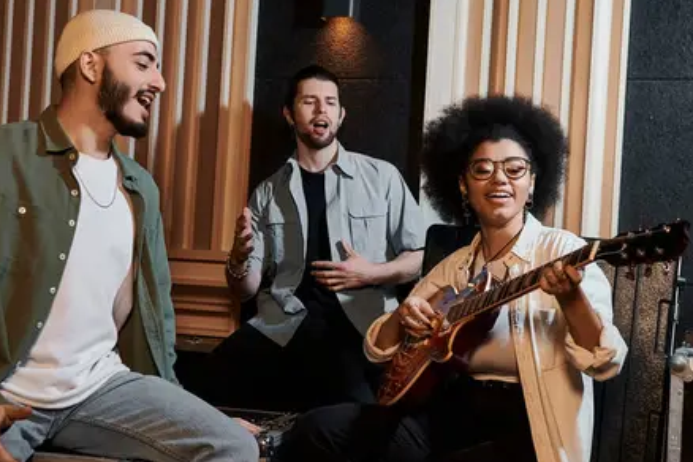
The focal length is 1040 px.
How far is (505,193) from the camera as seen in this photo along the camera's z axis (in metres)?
3.17

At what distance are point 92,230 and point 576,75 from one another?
6.95 ft

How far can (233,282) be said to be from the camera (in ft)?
13.7

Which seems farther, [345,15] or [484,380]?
[345,15]

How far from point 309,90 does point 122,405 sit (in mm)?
1782

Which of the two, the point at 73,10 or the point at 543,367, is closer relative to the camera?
the point at 543,367

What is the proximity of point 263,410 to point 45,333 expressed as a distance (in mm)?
1287

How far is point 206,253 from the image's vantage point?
463 centimetres

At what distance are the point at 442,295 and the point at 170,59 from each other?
6.97 ft

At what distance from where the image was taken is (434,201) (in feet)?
12.2

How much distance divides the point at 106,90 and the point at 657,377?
201 centimetres

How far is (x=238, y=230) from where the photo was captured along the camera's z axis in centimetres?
376

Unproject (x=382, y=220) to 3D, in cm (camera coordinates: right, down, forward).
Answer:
(14, -4, 421)

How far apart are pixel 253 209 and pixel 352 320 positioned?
2.19 feet

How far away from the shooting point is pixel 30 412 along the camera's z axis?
2549mm

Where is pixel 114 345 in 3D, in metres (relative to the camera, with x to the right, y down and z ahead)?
(-0.68, 0.34, 3.06)

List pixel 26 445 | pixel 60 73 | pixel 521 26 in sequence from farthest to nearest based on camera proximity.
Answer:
pixel 521 26
pixel 60 73
pixel 26 445

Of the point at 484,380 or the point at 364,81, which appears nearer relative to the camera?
the point at 484,380

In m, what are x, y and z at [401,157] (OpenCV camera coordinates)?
(0.23, -0.32, 4.46)

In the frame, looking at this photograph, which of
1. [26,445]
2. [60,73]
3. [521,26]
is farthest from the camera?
[521,26]

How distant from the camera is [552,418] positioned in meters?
2.81

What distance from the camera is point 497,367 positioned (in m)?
2.99

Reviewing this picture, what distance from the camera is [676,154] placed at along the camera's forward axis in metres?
4.10
